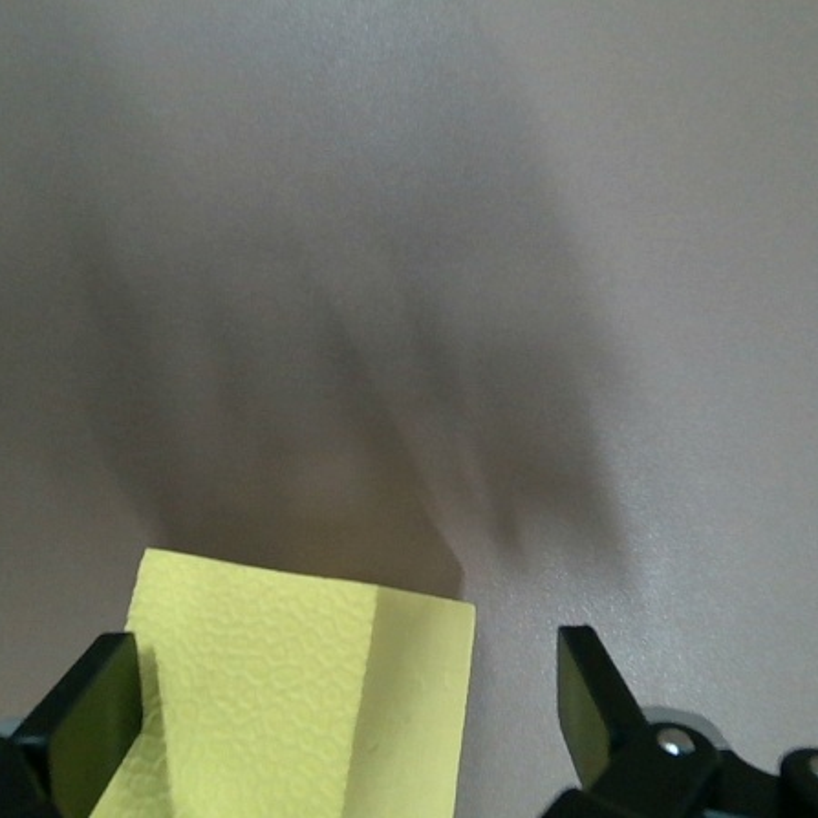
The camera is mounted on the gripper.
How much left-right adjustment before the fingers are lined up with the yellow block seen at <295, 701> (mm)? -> left: 10
